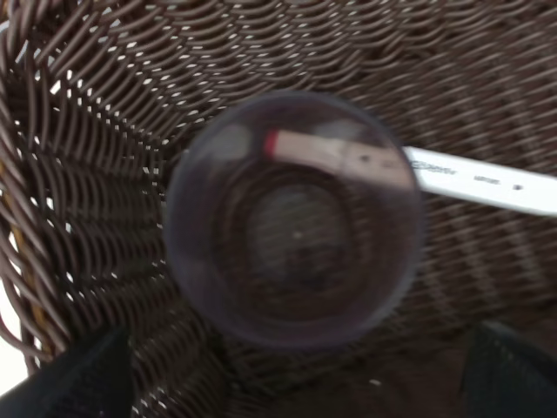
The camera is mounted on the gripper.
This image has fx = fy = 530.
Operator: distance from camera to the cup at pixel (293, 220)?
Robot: About 238 mm.
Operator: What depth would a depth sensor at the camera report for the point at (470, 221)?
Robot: About 236 mm.
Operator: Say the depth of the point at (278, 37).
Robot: About 218 mm.
